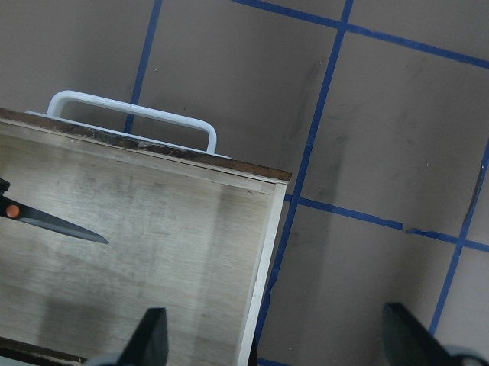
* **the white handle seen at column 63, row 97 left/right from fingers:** Left by 0.196 m.
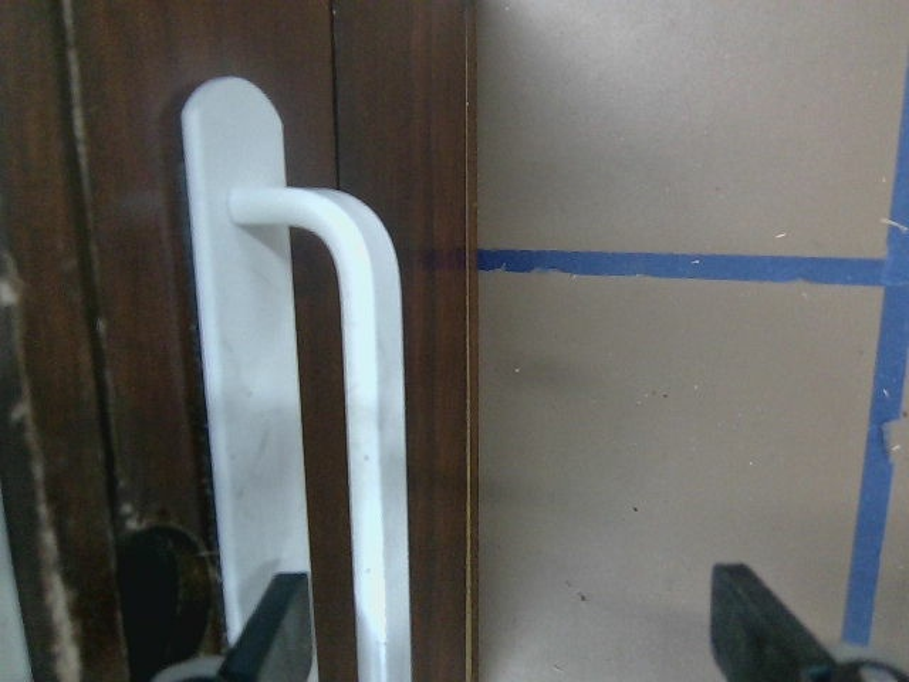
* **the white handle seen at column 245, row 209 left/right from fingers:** Left by 0.054 m.
